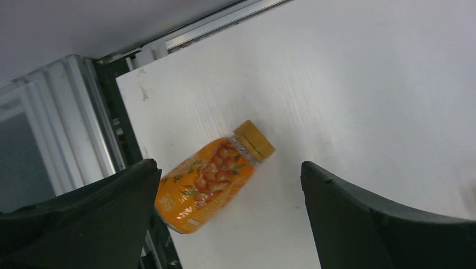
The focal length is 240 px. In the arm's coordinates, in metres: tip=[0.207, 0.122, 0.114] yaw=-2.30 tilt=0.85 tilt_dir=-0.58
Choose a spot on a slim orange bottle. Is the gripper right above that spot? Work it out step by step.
Slim orange bottle: pixel (198, 187)
Where the gripper would land: (244, 153)
Error right in the image ≈ -0.036 m
Error up in the image ≈ -0.028 m
Image right, in the arm's axes = (cos(yaw), sin(yaw)) = (cos(-2.30), sin(-2.30)) = (-0.666, -0.746)
Image up, in the arm's axes = (-sin(yaw), cos(yaw)) = (0.746, -0.666)
Move = error right × image right + error up × image up = -0.036 × (-0.666, -0.746) + (-0.028) × (0.746, -0.666) = (0.003, 0.046) m
Goal = tip + move = (0.207, 0.122) + (0.003, 0.046) = (0.210, 0.168) m
Length of the move = √(0.003² + 0.046²) = 0.046 m
Lined up (within 0.02 m)? 0.046 ≥ 0.02, so no
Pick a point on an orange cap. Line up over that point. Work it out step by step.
Orange cap: pixel (260, 148)
Where the gripper would land: (244, 153)
Error right in the image ≈ 0.014 m
Error up in the image ≈ 0.004 m
Image right, in the arm's axes = (cos(yaw), sin(yaw)) = (cos(-2.30), sin(-2.30)) = (-0.666, -0.746)
Image up, in the arm's axes = (-sin(yaw), cos(yaw)) = (0.746, -0.666)
Move = error right × image right + error up × image up = 0.014 × (-0.666, -0.746) + 0.004 × (0.746, -0.666) = (-0.006, -0.013) m
Goal = tip + move = (0.207, 0.122) + (-0.006, -0.013) = (0.201, 0.109) m
Length of the move = √((-0.006)² + (-0.013)²) = 0.014 m
Lined up before the move (within 0.02 m)? 0.014 < 0.02, so yes
